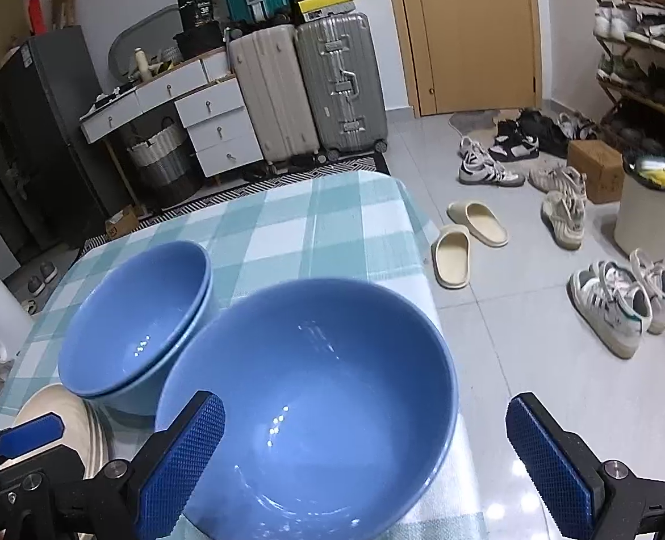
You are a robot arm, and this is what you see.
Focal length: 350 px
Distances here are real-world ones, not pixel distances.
A straight line from the spot at pixel (x=621, y=406) to the spot at pixel (x=198, y=507) would be 36.5 inches long.
From where the picture was taken, the spot at pixel (x=198, y=507) is about 6.0 inches away.
The camera sees the spot at pixel (x=439, y=376) at a depth of 7.5 inches.
When the spot at pixel (x=597, y=361) and the spot at pixel (x=621, y=406) are compared by distance to the camera, the closer is the spot at pixel (x=621, y=406).
